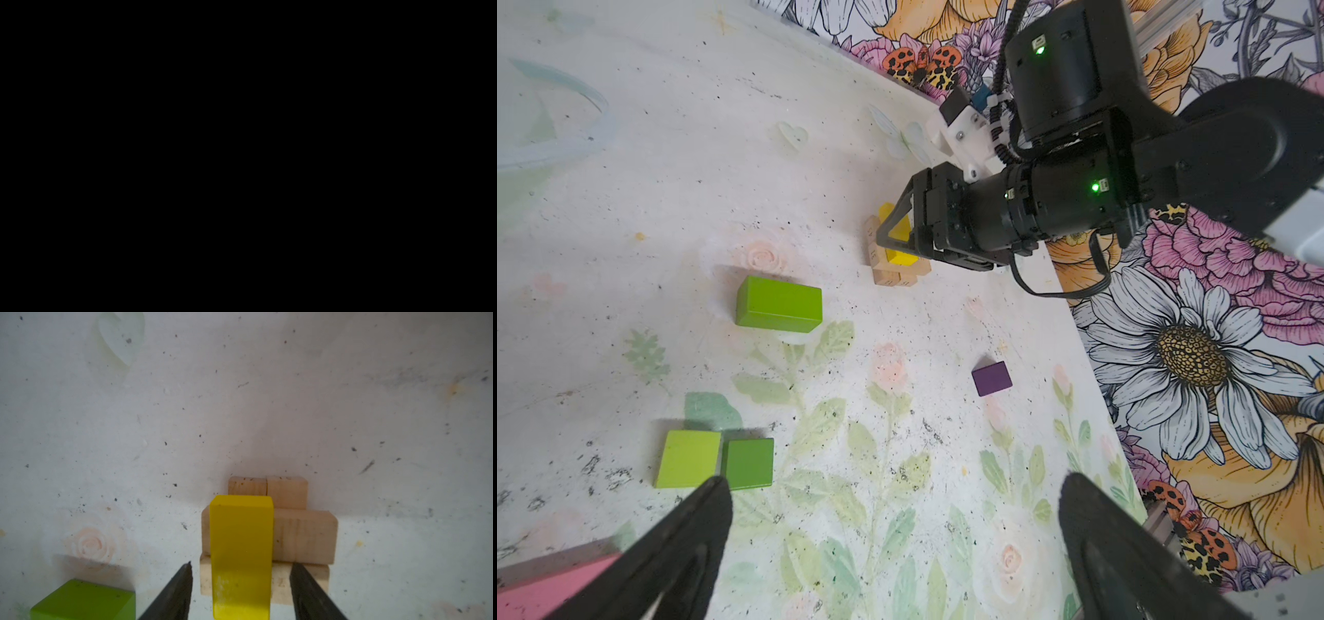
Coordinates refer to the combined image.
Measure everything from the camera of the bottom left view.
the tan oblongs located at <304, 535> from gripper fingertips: 4.0 centimeters.
